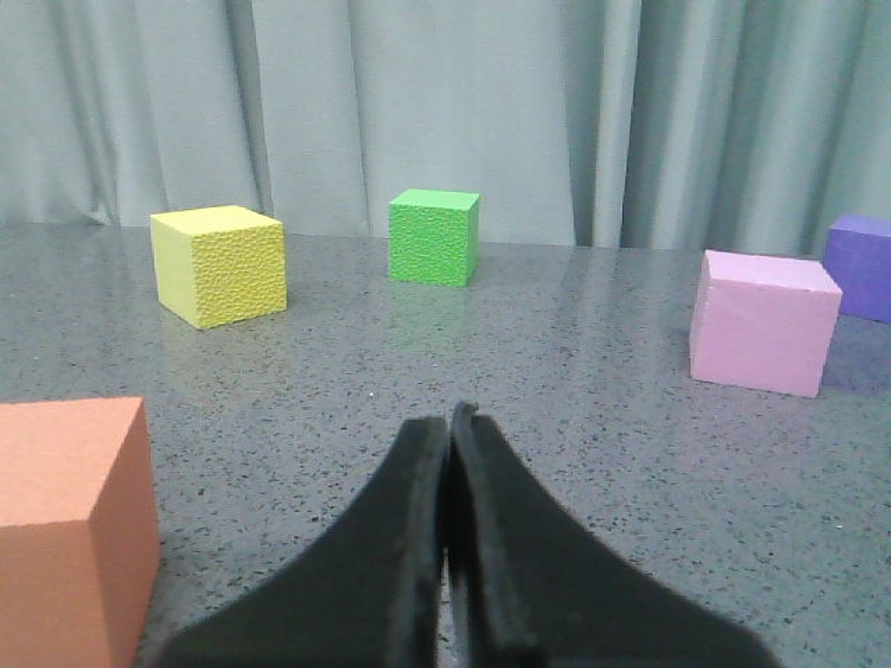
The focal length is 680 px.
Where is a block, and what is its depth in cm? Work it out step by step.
Location: (766, 312)
Edge pixels: (754, 387), (774, 257)
Size in the image = sqrt((774 - 754)**2 + (387 - 257)**2) = 132 px
Real size ~ 7.4 cm
Depth = focal length * real size / size in the image = 680 * 7.4 / 132 = 38.1 cm
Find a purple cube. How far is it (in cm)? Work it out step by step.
Location: (858, 244)
Edge pixels: (856, 216), (856, 316)
Size in the image = 316 - 216 = 100 px
Real size ~ 7.4 cm
Depth = focal length * real size / size in the image = 680 * 7.4 / 100 = 50.3 cm
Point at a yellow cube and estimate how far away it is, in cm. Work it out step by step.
Location: (217, 253)
Edge pixels: (156, 273), (284, 259)
Size in the image = sqrt((284 - 156)**2 + (273 - 259)**2) = 129 px
Real size ~ 8.3 cm
Depth = focal length * real size / size in the image = 680 * 8.3 / 129 = 43.8 cm
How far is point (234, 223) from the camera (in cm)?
42.5
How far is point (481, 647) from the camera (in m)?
0.074
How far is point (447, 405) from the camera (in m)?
0.339
